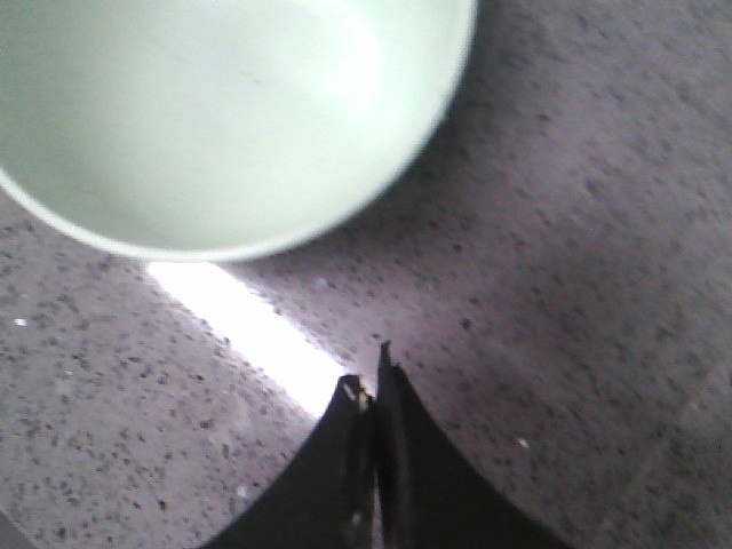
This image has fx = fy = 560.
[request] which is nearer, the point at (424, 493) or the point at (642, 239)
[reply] The point at (424, 493).
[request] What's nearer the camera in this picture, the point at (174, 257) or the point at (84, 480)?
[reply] The point at (174, 257).
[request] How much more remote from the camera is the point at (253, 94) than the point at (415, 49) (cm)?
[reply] 3.0 centimeters.
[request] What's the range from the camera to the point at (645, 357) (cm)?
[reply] 16.8 centimeters.
